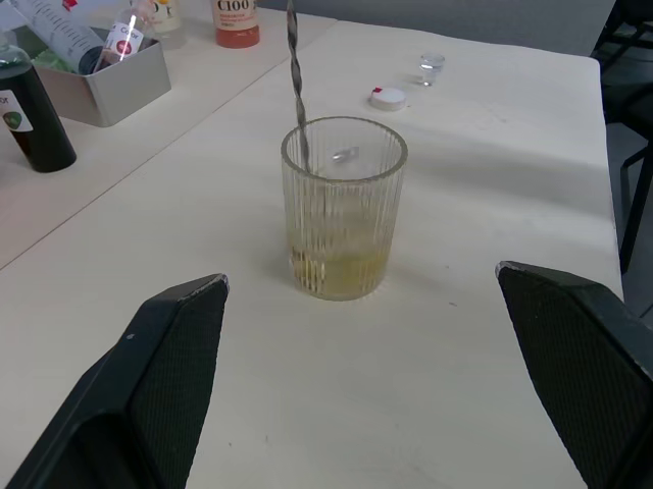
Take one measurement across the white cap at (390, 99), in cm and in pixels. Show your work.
Actual size ≈ 4.2 cm
Edge pixels: (368, 99), (406, 99)
Size in pixels = 406 - 368 = 38 px
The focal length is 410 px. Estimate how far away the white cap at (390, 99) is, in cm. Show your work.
Distance from the camera = focal length · actual size / size in pixels = 410 · 4.2 / 38 = 45.3 cm
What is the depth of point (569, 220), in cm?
31.4
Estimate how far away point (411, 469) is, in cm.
18.4
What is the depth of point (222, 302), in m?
0.098
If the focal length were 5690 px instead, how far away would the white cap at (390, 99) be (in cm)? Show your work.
Distance from the camera = focal length · actual size / size in pixels = 5690 · 4.2 / 38 = 628.9 cm
